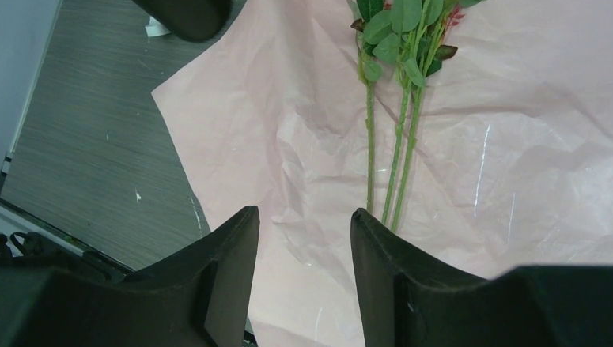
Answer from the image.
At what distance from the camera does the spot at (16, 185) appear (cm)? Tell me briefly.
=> About 61.0 centimeters.
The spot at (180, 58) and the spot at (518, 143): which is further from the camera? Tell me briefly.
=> The spot at (180, 58) is deeper.
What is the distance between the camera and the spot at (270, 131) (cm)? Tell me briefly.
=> That's 43.1 centimeters.
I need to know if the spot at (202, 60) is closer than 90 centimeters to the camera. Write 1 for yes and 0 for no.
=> 1
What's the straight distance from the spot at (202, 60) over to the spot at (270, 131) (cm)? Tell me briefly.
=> Close to 16.1 centimeters.
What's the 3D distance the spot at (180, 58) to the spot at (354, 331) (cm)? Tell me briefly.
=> I get 43.8 centimeters.
